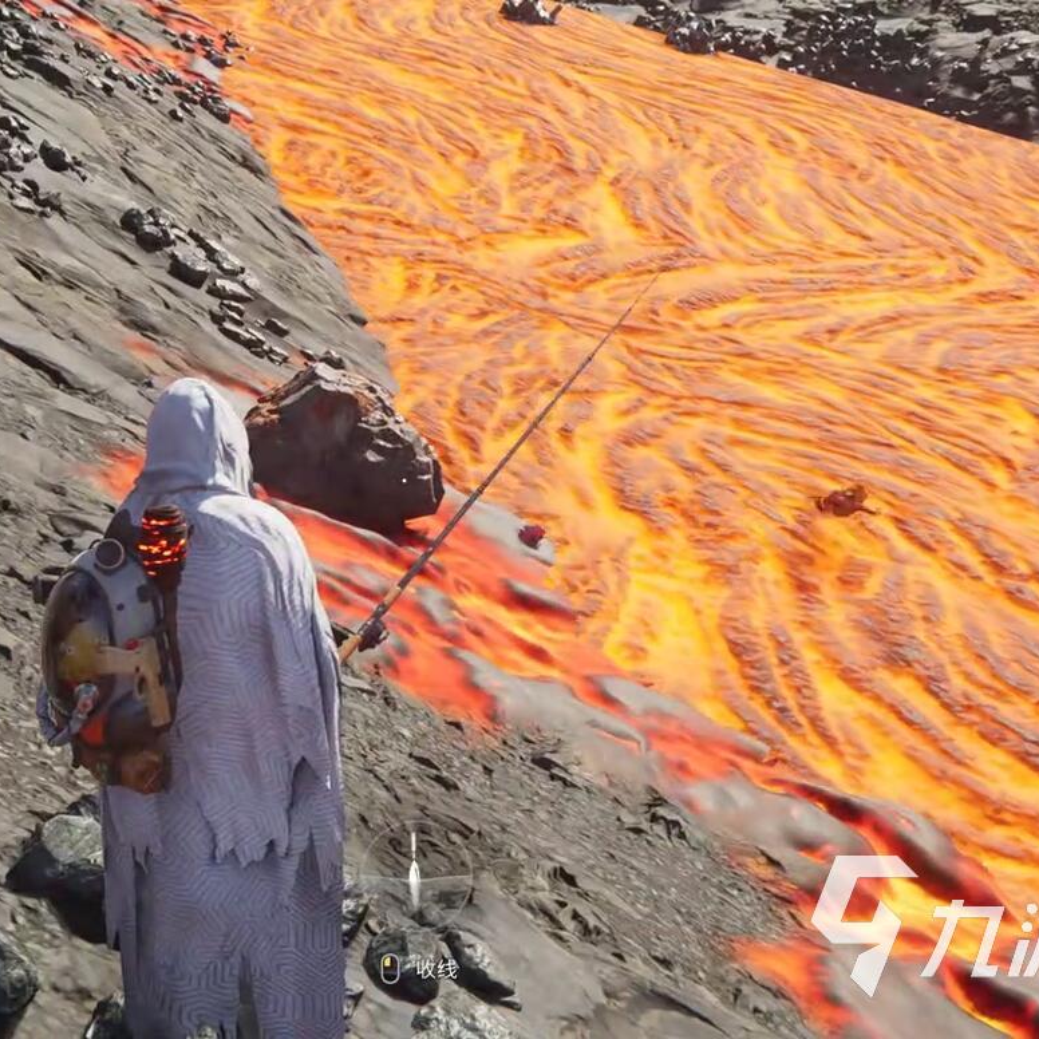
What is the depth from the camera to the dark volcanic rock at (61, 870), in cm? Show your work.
Edges: (82, 815), (83, 940)
Actual span parallel to the image plane ≈ 34.1 cm
Apparent span = √((83 − 82)² + (940 − 815)²) = 125 px
Focal length ≈ 1320 px
Depth = focal length × actual span ÷ apparent span = 1320 × 34.1 ÷ 125 = 360.1 cm
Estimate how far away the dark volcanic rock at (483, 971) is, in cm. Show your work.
Edges: (447, 926), (500, 1004)
Actual span parallel to the image plane ≈ 30.1 cm
Apparent span = √((500 − 447)² + (1004 − 926)²) = 94 px
Depth = focal length × actual span ÷ apparent span = 1320 × 30.1 ÷ 94 = 422.7 cm
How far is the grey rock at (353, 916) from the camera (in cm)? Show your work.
Edges: (356, 887), (348, 945)
Actual span parallel to the image plane ≈ 17.9 cm
Apparent span = √((356 − 348)² + (945 − 887)²) = 59 px
Depth = focal length × actual span ÷ apparent span = 1320 × 17.9 ÷ 59 = 400.5 cm
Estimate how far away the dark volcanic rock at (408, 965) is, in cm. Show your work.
Edges: (362, 962), (443, 962)
Actual span parallel to the image plane ≈ 24.3 cm
Apparent span = 443 − 362 = 81 px
Depth = focal length × actual span ÷ apparent span = 1320 × 24.3 ÷ 81 = 396.0 cm
